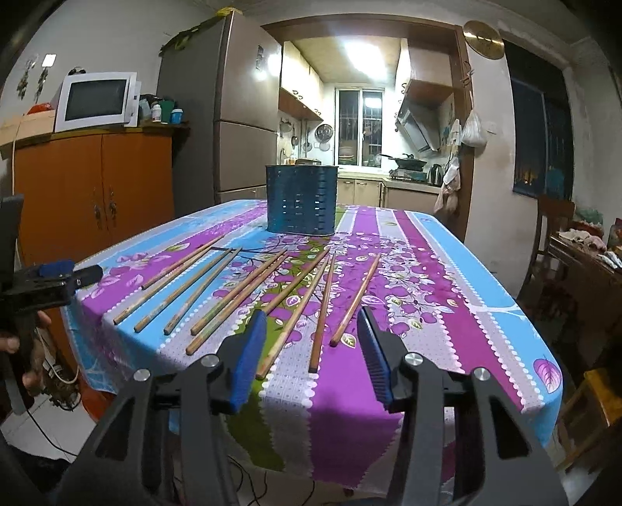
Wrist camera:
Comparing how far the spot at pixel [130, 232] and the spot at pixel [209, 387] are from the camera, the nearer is the spot at pixel [209, 387].
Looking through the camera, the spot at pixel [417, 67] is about 50.3in away.
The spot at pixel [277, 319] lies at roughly 8.8in from the camera.
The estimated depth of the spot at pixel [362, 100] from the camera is 123.5in.
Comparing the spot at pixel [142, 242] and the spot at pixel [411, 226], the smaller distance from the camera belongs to the spot at pixel [142, 242].
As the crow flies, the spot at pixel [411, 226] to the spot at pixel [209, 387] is 24.2in.
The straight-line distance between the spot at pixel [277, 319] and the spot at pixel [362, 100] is 155.9in.
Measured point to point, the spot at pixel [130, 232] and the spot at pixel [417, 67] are 84.8in apart.
